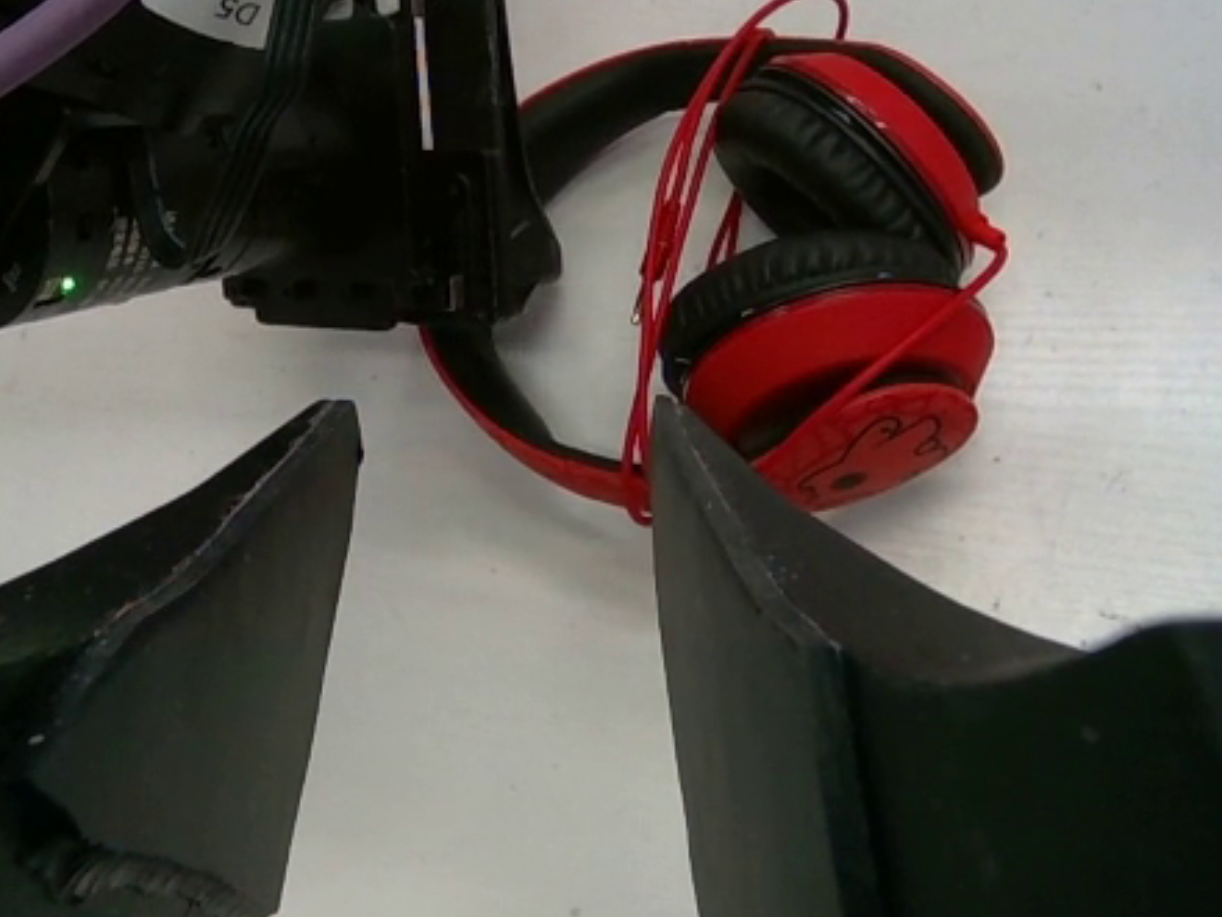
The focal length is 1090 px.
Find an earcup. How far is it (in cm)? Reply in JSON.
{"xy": [795, 268], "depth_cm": 28.3}
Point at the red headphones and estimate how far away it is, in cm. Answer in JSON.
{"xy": [831, 348], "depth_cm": 27.5}
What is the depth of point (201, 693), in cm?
8.4
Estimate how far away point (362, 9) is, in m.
0.285
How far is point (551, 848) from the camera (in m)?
0.320
